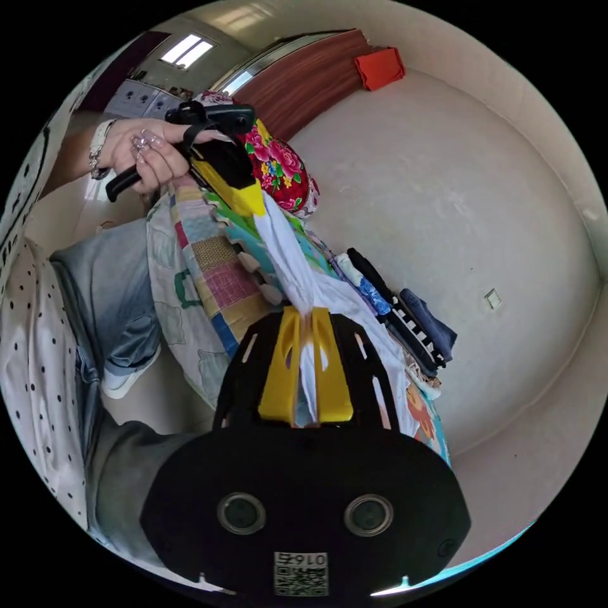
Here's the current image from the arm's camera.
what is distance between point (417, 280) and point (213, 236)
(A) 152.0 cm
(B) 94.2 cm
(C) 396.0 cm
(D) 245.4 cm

A

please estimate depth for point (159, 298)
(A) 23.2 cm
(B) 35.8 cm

B

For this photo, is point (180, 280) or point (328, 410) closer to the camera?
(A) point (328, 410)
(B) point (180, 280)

A

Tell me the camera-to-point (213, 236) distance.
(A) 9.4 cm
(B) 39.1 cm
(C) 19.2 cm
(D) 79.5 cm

B

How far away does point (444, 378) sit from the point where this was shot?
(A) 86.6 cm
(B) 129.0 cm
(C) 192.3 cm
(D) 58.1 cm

B

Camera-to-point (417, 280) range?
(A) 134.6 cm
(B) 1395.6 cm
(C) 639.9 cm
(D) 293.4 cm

A

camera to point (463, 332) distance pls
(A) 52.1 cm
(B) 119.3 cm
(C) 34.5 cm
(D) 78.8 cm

B

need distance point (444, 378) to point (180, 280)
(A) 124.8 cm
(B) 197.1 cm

B

